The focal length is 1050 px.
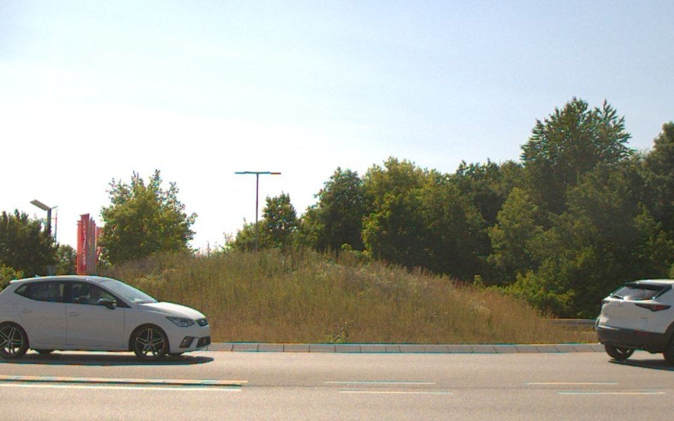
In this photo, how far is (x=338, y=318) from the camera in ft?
89.4

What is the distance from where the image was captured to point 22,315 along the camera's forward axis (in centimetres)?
1836

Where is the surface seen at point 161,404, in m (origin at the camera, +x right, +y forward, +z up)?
(-1.97, 11.71, -2.08)

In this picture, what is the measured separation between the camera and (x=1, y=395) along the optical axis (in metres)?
12.4

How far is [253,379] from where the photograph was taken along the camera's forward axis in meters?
14.8

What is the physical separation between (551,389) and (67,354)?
9.49 m

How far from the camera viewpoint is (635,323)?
19.1 metres

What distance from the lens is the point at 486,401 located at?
495 inches

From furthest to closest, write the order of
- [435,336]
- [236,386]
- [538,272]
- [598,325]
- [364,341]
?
1. [538,272]
2. [435,336]
3. [364,341]
4. [598,325]
5. [236,386]

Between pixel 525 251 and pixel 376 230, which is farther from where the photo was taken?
pixel 376 230

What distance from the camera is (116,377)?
14796 mm

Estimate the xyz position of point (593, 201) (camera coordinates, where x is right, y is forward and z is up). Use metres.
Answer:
(14.10, 57.98, 0.45)

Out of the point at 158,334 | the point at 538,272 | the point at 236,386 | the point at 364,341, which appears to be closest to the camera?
the point at 236,386

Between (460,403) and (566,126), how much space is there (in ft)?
219

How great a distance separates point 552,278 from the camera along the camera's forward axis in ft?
194

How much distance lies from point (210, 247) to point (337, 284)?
21.2 feet

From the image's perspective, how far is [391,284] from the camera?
1152 inches

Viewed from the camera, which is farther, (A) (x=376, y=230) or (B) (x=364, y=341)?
(A) (x=376, y=230)

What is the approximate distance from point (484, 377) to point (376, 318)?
11411mm

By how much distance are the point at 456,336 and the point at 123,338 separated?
35.0 feet

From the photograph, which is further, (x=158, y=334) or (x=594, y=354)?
(x=594, y=354)

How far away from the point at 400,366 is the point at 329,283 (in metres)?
12.7

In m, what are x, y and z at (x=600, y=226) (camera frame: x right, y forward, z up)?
(14.60, 58.37, -0.82)
